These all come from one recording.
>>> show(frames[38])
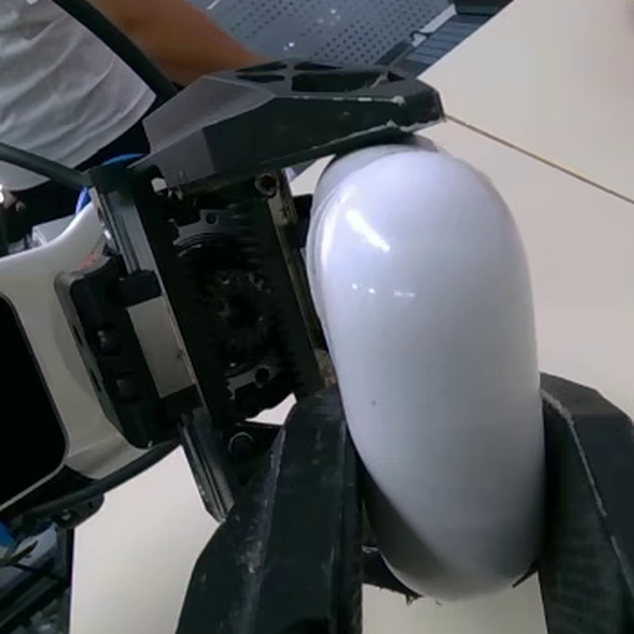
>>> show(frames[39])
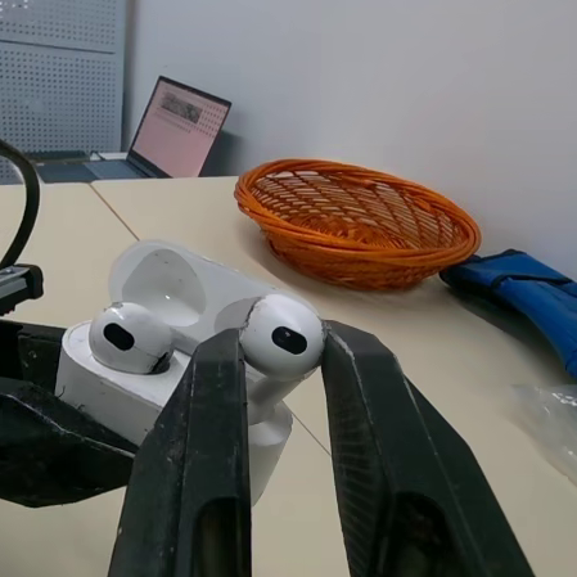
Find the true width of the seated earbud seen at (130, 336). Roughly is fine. around 2 cm
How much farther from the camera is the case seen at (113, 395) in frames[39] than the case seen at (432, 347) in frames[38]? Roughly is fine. 4 cm
